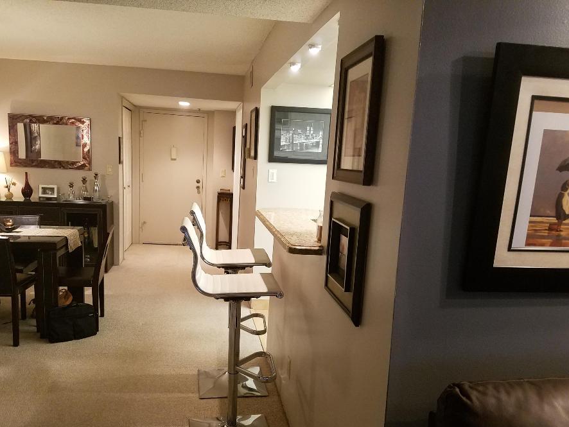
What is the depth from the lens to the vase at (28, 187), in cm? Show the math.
Edge pixels: (27, 172), (27, 200)
True size parallel to the image plane ≈ 33.2 cm
Size in pixels = 200 − 172 = 28 px
Focal length ≈ 490 px
Distance = focal length × true size / size in pixels = 490 × 33.2 / 28 = 581.0 cm
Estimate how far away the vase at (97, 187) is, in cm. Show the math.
Edge pixels: (96, 172), (96, 200)
True size parallel to the image plane ≈ 33.1 cm
Size in pixels = 200 − 172 = 28 px
Distance = focal length × true size / size in pixels = 490 × 33.1 / 28 = 579.2 cm
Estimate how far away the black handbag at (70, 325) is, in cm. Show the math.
Edge pixels: (48, 323), (98, 323)
True size parallel to the image plane ≈ 39.3 cm
Size in pixels = 98 − 48 = 50 px
Distance = focal length × true size / size in pixels = 490 × 39.3 / 50 = 385.1 cm
